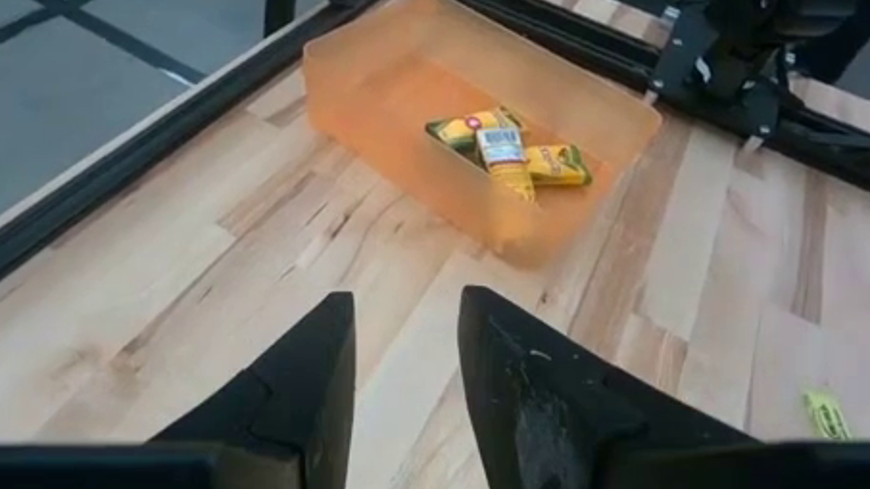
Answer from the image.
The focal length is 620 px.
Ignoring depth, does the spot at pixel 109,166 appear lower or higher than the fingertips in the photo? higher
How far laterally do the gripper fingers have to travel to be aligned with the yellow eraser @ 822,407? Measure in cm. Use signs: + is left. -30.5
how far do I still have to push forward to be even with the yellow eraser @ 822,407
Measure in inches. 9.8
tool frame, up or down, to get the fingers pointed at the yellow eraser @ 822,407 down
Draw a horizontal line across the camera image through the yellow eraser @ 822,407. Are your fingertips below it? no
